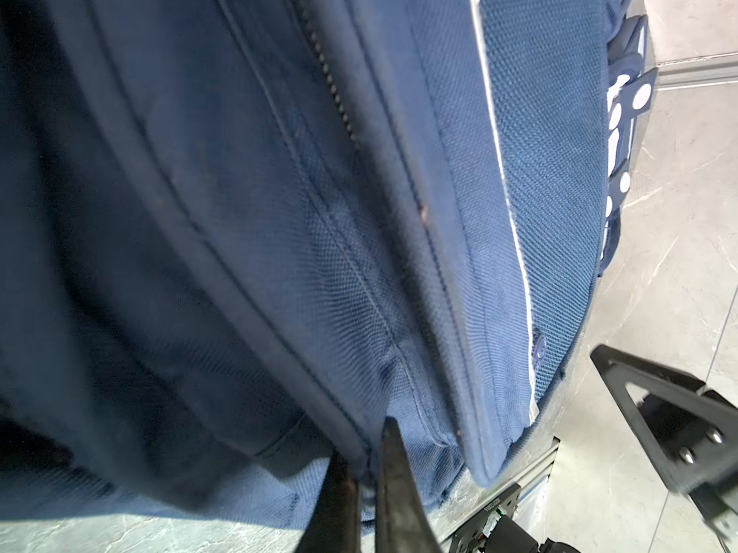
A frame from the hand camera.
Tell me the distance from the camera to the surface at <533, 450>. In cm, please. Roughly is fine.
60 cm
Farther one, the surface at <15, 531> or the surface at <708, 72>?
The surface at <708, 72>
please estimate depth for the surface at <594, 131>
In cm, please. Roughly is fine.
12 cm
